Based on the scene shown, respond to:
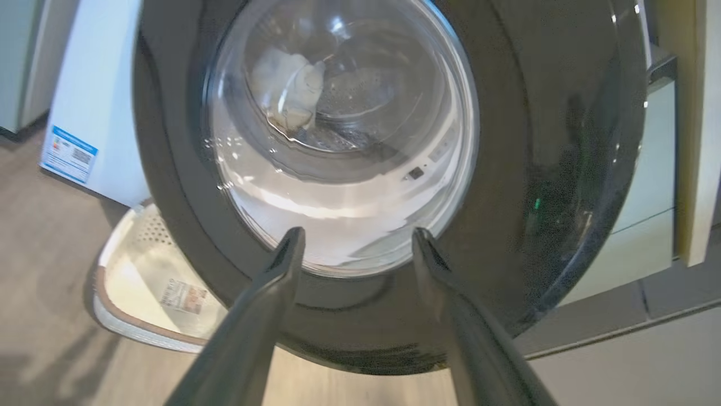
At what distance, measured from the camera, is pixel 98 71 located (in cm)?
32.8

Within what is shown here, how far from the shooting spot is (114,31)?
0.296 m
